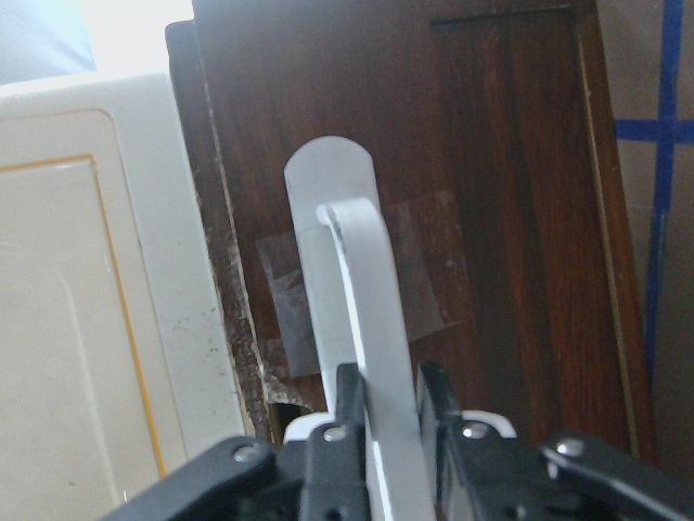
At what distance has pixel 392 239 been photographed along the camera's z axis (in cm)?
22.3

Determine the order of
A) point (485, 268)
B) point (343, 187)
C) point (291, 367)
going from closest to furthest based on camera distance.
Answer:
point (343, 187), point (291, 367), point (485, 268)

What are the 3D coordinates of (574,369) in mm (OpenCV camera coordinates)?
(111, 56, 257)

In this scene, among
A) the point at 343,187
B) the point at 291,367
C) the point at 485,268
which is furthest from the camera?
the point at 485,268

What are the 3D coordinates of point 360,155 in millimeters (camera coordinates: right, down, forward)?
(2, -35, 175)

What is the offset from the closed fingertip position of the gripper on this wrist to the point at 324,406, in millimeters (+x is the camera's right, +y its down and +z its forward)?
(-25, 24, 55)

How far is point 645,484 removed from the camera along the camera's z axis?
0.296 ft

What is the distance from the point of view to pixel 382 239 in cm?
14.5

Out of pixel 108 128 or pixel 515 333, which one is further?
pixel 515 333

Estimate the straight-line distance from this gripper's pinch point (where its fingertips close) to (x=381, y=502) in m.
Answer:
0.043

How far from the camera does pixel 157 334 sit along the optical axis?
22.6 centimetres

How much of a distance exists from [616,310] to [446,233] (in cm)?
10.2

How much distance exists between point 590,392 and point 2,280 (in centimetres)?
28.1

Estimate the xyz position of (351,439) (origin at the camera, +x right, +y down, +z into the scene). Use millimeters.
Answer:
(-1, 38, 108)

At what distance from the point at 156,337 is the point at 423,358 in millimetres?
122

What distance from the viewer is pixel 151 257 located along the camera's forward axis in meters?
0.224

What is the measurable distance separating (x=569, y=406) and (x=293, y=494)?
0.215 meters

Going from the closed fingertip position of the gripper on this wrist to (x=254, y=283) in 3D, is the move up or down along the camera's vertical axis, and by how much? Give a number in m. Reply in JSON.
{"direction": "up", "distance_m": 0.028}

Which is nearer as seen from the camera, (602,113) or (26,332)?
(26,332)

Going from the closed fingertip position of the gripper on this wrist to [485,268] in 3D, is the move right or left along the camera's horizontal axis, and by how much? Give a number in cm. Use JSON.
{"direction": "right", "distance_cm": 5.1}

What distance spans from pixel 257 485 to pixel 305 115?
153 millimetres

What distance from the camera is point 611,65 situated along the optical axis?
24.6cm

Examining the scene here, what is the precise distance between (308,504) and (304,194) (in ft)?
0.364

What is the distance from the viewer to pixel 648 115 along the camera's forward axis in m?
0.231

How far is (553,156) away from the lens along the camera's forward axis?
0.248 metres

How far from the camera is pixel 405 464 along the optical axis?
0.145 metres

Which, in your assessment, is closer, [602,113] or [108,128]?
[108,128]
